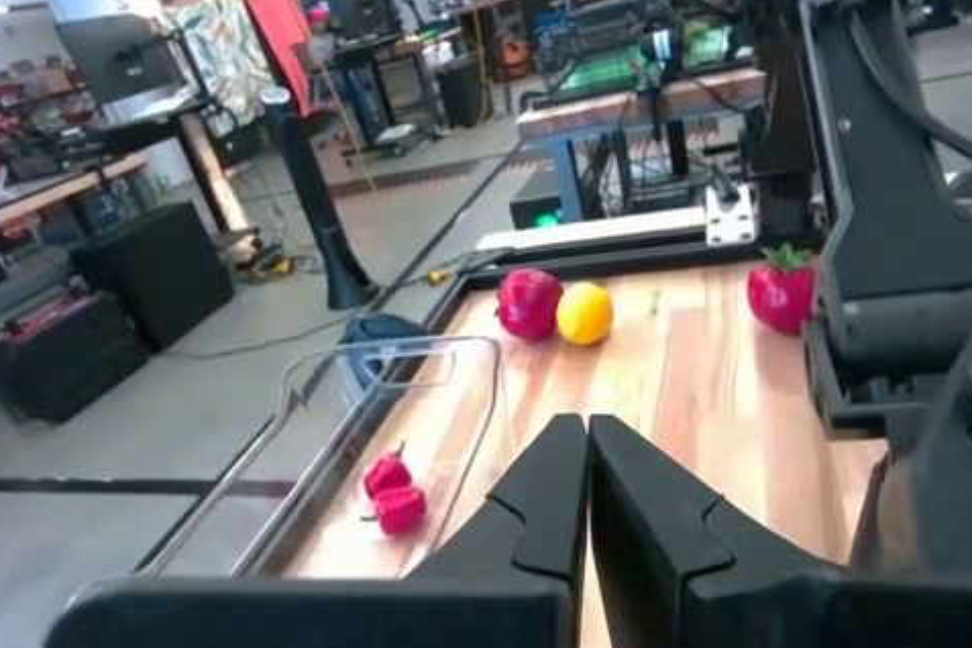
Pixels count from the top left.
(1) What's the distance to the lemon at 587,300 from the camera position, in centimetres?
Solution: 60.6cm
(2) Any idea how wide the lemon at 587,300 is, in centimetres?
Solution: 5.1cm
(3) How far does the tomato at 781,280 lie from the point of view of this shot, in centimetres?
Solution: 53.2cm
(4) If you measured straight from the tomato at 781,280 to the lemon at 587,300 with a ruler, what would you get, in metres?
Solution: 0.168m
